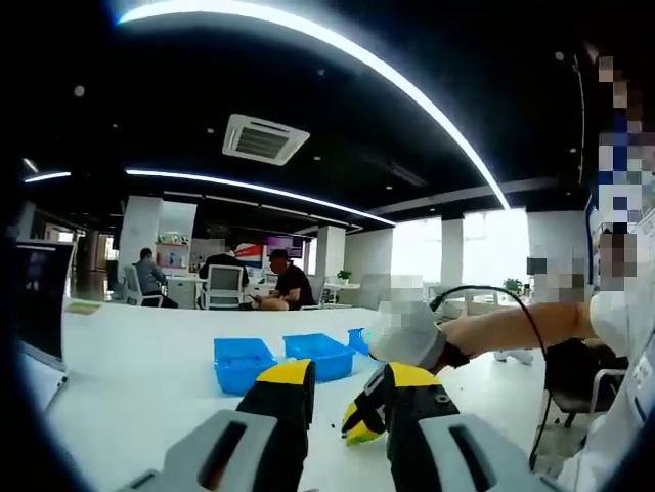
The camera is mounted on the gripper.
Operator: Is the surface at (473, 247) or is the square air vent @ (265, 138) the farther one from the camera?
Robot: The surface at (473, 247).
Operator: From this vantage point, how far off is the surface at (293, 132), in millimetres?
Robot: 2011 millimetres.
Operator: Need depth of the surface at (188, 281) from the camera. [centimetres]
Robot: 250.2 centimetres.
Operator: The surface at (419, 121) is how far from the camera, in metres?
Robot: 1.995 metres.
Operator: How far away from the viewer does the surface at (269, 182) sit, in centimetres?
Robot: 372.0 centimetres.
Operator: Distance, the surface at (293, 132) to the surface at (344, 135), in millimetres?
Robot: 709 millimetres.
